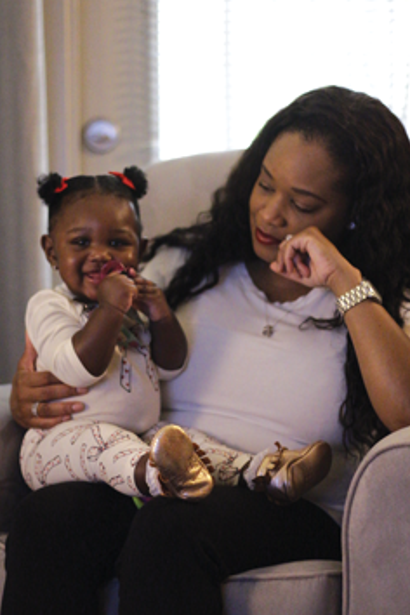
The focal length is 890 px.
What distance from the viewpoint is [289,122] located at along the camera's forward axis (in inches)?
63.8

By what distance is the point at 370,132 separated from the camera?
1549mm

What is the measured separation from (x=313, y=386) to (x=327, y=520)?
0.22 metres

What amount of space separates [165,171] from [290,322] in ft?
1.94

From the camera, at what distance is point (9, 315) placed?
2332 millimetres

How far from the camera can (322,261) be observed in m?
1.43

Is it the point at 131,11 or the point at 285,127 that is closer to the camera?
the point at 285,127

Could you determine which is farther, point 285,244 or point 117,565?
point 285,244

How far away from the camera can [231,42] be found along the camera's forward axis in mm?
2510

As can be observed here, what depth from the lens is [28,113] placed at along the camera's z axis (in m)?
2.28

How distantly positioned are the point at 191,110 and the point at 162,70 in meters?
0.14

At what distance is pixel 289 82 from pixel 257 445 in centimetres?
138

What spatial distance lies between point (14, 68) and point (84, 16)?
0.33 meters

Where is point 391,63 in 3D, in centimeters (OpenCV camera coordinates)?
(53, -69, 253)

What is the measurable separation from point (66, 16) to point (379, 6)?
884 millimetres

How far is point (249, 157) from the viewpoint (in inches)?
68.3

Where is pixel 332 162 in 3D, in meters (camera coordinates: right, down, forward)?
(0.22, -0.25, 1.53)

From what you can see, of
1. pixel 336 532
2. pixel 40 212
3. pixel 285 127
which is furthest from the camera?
pixel 40 212

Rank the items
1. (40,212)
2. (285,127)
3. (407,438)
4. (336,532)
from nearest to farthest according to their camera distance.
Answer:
(407,438)
(336,532)
(285,127)
(40,212)

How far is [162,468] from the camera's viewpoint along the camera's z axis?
3.88 ft

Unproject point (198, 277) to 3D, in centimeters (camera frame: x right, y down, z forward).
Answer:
(-1, -6, 166)

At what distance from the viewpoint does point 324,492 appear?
1.46 meters

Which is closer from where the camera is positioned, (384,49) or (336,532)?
(336,532)
